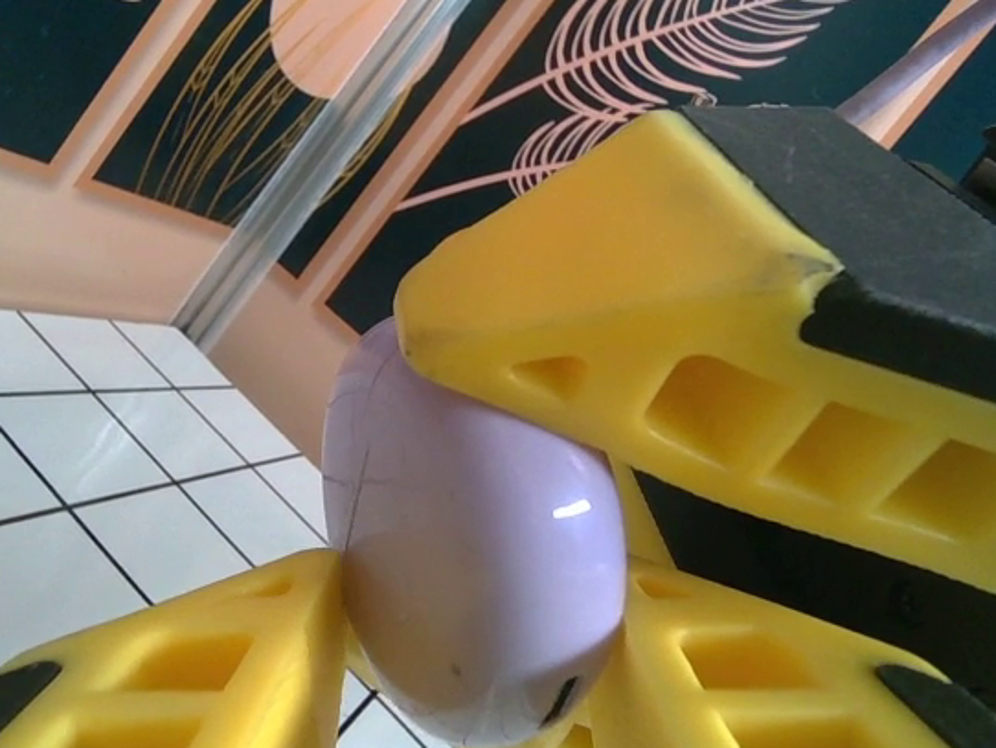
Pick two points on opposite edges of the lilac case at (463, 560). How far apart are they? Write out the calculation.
Real span ≈ 3.8 cm
Edge pixels: (323, 469), (609, 655)
Apparent span = √((609 − 323)² + (655 − 469)²) = 341 px
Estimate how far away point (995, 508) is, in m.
0.066
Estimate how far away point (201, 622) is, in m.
0.071
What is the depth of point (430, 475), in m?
0.072
